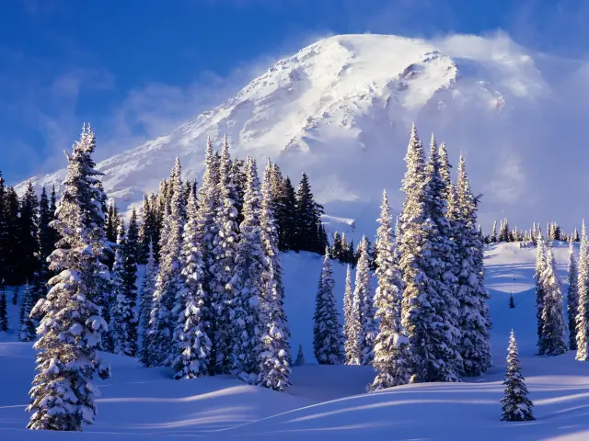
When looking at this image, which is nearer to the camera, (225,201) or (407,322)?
(407,322)

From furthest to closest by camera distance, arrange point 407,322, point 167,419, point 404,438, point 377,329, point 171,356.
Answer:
point 377,329
point 171,356
point 407,322
point 167,419
point 404,438

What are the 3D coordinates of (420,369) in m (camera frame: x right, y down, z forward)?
(8.36, 9.96, 35.59)

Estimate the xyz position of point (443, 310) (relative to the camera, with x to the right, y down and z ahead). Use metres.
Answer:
(10.05, 6.13, 36.16)

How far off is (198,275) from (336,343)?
2585 centimetres

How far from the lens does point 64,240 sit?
71.3 feet

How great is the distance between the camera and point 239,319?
128 feet

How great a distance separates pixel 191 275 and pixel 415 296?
1666cm

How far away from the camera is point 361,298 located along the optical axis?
66188 millimetres

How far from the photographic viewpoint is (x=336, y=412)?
2209 centimetres

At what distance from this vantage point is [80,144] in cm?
2252

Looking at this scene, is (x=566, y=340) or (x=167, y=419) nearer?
(x=167, y=419)

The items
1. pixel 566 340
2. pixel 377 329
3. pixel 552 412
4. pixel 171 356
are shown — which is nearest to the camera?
pixel 552 412

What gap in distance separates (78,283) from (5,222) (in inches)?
2546

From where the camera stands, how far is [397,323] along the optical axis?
1395 inches

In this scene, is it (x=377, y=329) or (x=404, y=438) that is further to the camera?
(x=377, y=329)

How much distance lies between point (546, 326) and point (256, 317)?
4859cm

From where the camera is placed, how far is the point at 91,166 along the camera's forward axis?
2270cm

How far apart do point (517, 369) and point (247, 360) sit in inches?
887

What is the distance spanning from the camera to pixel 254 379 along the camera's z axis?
38.0 meters

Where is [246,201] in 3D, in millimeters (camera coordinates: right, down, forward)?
(-3788, -1479, 41906)

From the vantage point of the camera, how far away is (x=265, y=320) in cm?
3872

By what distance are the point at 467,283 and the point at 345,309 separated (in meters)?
32.3
